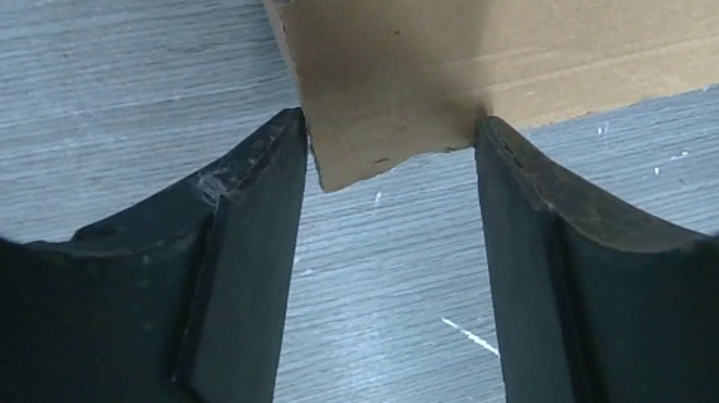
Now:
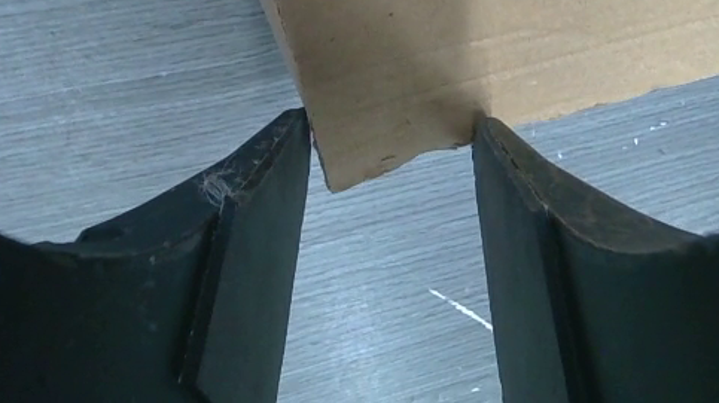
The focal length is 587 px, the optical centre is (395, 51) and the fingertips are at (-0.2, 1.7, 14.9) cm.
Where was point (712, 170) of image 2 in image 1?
out of view
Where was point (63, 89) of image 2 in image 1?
[75, 112]
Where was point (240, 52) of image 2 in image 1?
[255, 77]
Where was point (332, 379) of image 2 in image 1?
out of view
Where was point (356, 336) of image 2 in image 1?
[366, 364]
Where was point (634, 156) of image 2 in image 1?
[654, 186]
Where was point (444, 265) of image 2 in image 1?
[457, 294]
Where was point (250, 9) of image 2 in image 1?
[265, 34]
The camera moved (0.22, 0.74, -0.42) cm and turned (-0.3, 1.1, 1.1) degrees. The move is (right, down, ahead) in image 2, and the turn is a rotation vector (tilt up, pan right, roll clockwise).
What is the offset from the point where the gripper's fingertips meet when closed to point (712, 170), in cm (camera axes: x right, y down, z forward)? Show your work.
Same point in image 1: out of view, so can't triangulate
Depth by eye ≈ 25.0 cm
Right of the camera ≈ 13.7 cm
Down from the camera ≈ 5.1 cm
Offset = (right, down, depth) − fingertips = (13.7, 5.1, 25.0) − (-0.2, 1.7, 14.9) = (13.9, 3.4, 10.1) cm
Between the fingers? no
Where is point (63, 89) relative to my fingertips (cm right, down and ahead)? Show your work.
Same point in image 1: (75, 112)
Lens distortion: small
With the camera's turn undone = (75, 112) rotated by (0.3, -1.1, -1.1) degrees = (62, 116)
Shift in y = 116 − 89 = 27 px
Pixels from centre = 116 − 51 = 65 px
Depth = (focal length × move down − pixels from centre × move ahead) ÷ shift = (587 × 0.74 − 65 × (-0.42)) ÷ 27 = (434.38 − (-27.3)) ÷ 27 = 461.68 ÷ 27 = 17.1 cm
Right of the camera = (x − centre x) × depth ÷ focal length = (63 − 395) × 17.1 ÷ 587 = -9.7 cm
Down from the camera = (y − centre y) × depth ÷ focal length = (89 − 51) × 17.1 ÷ 587 = 1.1 cm
Offset = (right, down, depth) − fingertips = (-9.7, 1.1, 17.1) − (-0.2, 1.7, 14.9) = (-9.5, -0.6, 2.2) cm
Between the fingers? no
